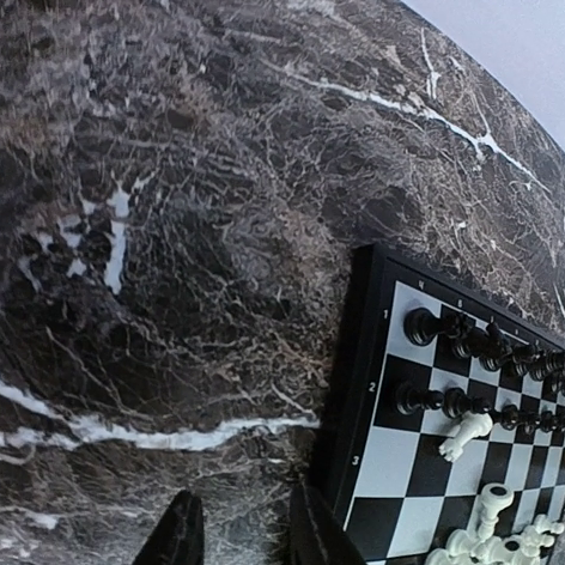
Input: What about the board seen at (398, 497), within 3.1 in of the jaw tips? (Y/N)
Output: N
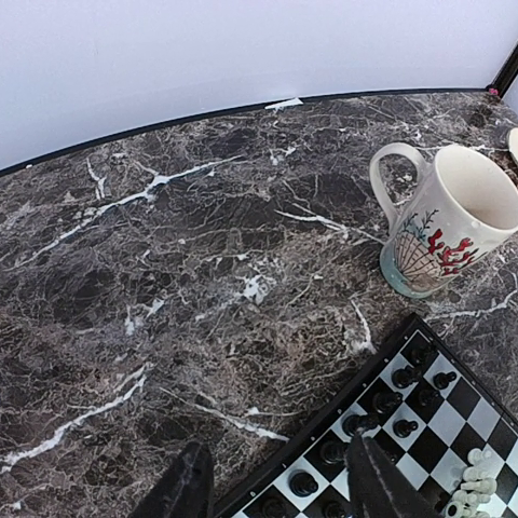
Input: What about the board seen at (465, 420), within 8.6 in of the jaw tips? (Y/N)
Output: N
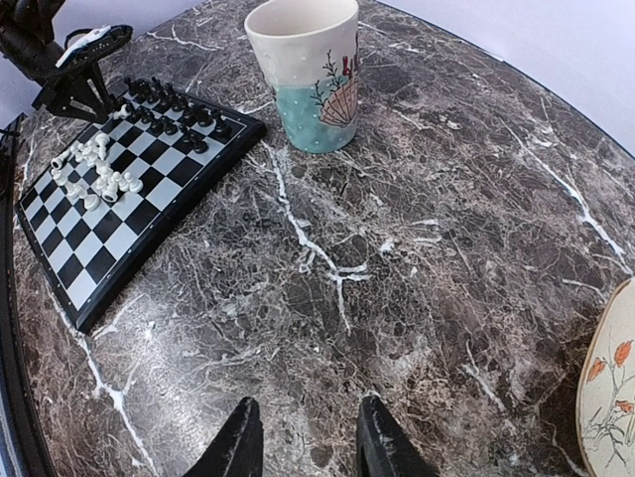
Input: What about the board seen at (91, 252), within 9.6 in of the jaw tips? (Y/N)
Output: N
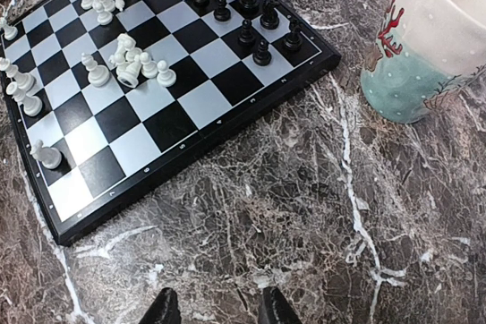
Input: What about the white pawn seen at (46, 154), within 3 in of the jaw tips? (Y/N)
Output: N
